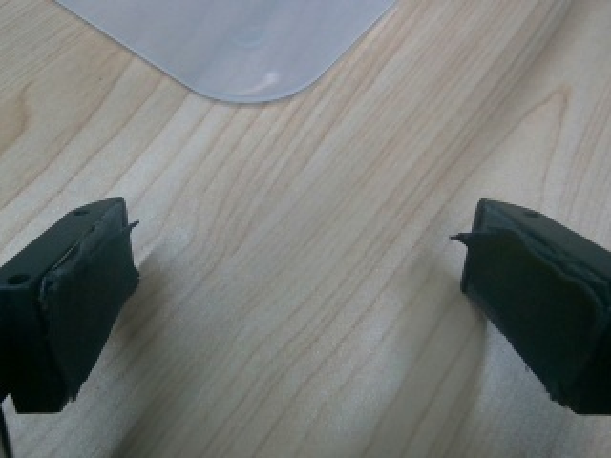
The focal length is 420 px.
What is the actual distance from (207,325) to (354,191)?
0.05 m

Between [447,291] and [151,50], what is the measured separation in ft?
0.37

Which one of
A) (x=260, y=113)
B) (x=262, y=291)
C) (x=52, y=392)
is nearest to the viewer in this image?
(x=52, y=392)

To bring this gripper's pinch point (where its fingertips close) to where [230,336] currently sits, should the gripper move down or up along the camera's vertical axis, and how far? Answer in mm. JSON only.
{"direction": "down", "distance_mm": 23}

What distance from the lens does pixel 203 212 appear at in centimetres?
10.6

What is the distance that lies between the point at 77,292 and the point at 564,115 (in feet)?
0.46

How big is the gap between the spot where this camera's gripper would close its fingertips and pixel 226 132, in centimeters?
3.7

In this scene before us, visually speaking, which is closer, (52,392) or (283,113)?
(52,392)

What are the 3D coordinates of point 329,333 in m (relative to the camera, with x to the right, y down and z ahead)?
(0.005, 0.024, 0.097)

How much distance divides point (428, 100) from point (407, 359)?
77 mm

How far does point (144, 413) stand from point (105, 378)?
0.01 meters

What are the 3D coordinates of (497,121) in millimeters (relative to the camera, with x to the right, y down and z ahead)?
(56, -32, 127)

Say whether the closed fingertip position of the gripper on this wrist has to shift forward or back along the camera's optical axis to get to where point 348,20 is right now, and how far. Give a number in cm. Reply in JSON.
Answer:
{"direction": "forward", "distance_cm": 2.7}

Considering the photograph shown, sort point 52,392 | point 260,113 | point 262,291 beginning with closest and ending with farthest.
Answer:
point 52,392 < point 262,291 < point 260,113

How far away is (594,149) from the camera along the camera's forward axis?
0.12m

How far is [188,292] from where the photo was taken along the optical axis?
9.7 centimetres

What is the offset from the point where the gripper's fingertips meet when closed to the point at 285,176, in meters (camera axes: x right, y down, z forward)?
(-0.005, -0.016, 0.001)

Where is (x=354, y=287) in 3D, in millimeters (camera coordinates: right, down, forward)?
(11, 14, 102)

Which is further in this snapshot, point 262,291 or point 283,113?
point 283,113

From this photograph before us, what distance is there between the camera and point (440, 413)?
92 mm

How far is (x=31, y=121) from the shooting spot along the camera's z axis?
4.48 inches

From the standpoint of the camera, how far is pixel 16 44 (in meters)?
0.12

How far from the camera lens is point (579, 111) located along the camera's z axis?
0.13 m

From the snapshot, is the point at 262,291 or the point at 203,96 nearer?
the point at 262,291

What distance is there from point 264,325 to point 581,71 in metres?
0.13

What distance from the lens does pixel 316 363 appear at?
93mm

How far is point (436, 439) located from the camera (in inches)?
3.53
